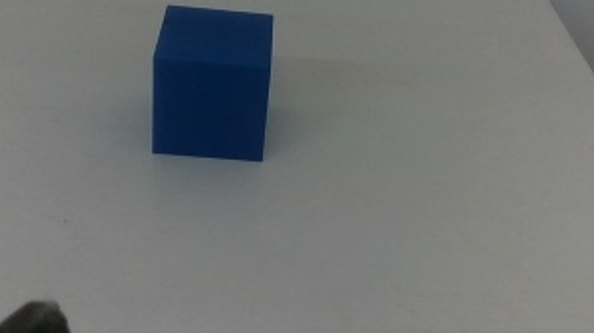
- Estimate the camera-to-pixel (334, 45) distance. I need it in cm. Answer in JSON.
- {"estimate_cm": 51}
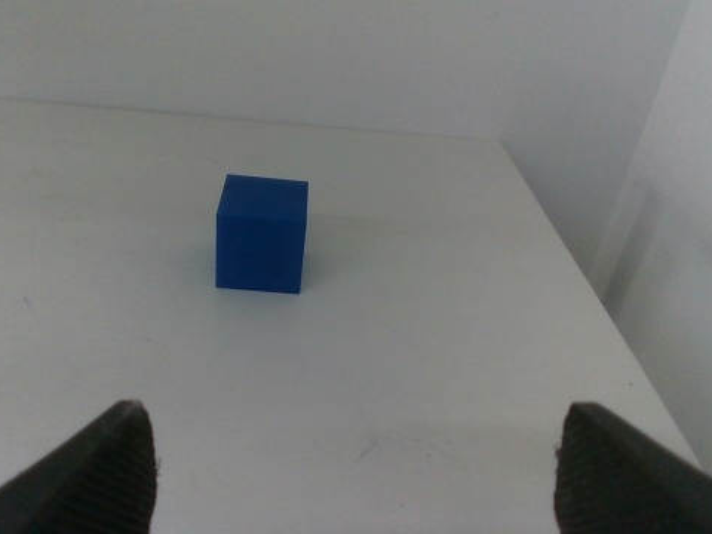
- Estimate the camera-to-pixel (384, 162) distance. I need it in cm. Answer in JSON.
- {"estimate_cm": 58}
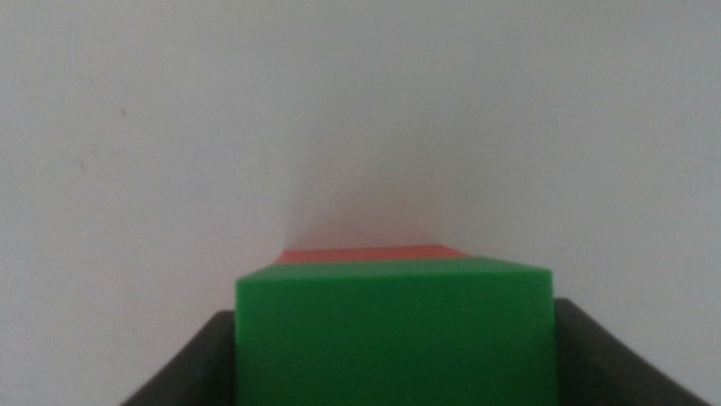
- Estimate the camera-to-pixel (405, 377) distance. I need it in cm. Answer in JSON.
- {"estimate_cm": 10}
